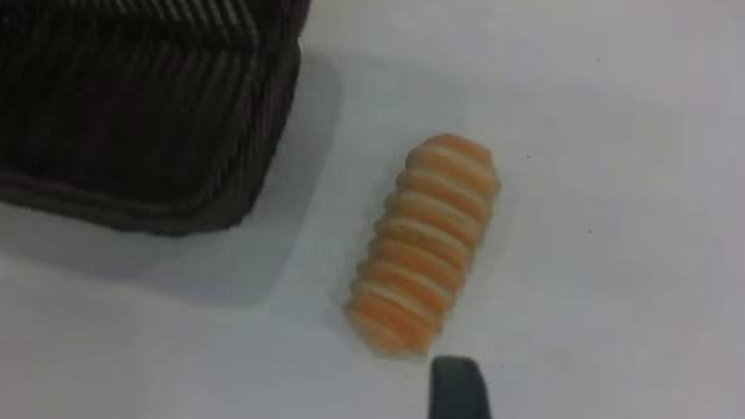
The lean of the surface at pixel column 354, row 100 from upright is 90°.
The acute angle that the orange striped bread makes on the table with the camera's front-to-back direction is 24°.
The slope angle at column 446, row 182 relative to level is 10°.
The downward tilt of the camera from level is 65°.
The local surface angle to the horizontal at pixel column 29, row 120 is 2°.
